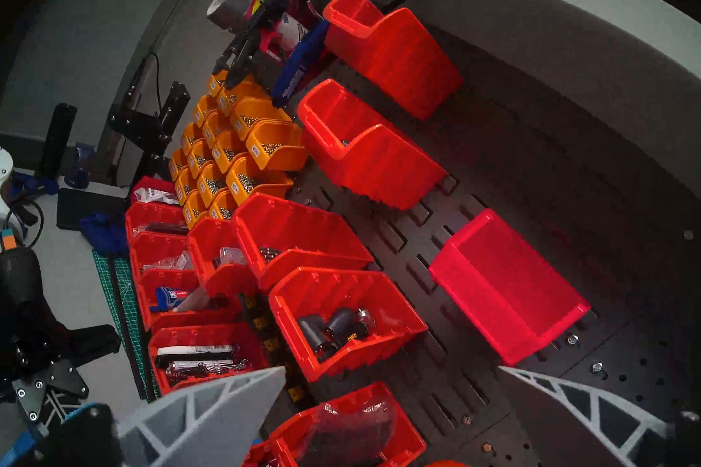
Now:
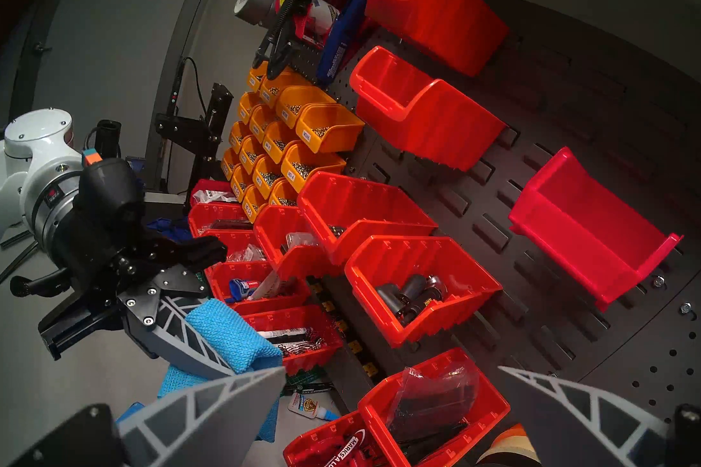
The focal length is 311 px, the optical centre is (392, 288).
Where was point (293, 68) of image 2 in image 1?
[256, 78]
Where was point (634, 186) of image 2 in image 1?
[558, 246]
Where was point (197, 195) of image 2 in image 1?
[138, 192]
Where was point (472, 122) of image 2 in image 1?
[412, 167]
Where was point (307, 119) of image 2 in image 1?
[258, 134]
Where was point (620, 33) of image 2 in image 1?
[574, 92]
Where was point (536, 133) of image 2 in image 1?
[474, 185]
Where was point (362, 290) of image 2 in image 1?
[283, 321]
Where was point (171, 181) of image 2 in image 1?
[120, 169]
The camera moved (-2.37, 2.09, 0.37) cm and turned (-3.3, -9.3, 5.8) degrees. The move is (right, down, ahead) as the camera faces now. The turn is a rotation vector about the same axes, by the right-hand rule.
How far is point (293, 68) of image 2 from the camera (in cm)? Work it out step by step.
In image 1: (256, 78)
Lens distortion: too large to triangulate
Estimated depth ≈ 65.9 cm
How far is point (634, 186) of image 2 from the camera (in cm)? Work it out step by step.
In image 1: (558, 246)
Lens distortion: too large to triangulate
Estimated depth ≈ 27.8 cm
